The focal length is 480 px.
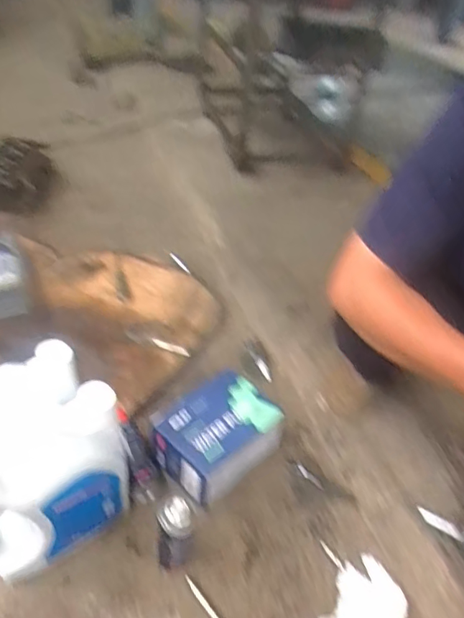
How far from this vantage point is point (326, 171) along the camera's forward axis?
1818 millimetres

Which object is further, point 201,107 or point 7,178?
point 201,107

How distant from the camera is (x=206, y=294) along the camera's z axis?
1.362m

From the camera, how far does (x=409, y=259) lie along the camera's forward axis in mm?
689

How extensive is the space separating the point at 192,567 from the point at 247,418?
27.2 centimetres

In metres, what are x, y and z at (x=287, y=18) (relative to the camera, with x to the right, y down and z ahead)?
(0.207, -1.093, 1.814)

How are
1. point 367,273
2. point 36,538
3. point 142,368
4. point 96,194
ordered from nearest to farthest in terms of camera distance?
point 367,273
point 36,538
point 142,368
point 96,194

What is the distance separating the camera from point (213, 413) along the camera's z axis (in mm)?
930

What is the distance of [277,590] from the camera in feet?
2.656

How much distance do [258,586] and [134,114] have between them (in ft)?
7.291

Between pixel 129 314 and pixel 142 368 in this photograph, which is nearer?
pixel 142 368

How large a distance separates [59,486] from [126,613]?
0.252 metres

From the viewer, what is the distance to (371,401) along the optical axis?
105.4 centimetres

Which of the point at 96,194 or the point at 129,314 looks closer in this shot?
the point at 129,314

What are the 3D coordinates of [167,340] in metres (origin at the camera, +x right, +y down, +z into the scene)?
(-0.165, 0.080, 1.233)

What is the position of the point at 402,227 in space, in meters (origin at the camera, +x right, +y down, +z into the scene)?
(0.236, -0.113, 0.668)

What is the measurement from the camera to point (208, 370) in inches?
46.17

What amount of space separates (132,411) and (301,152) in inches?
50.35

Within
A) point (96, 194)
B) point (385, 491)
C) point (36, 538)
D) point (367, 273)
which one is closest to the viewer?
point (367, 273)

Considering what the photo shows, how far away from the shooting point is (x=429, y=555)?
0.845 metres

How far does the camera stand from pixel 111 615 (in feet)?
2.507

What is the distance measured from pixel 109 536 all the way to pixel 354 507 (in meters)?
0.455

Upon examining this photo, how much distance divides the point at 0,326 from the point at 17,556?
26.72 inches
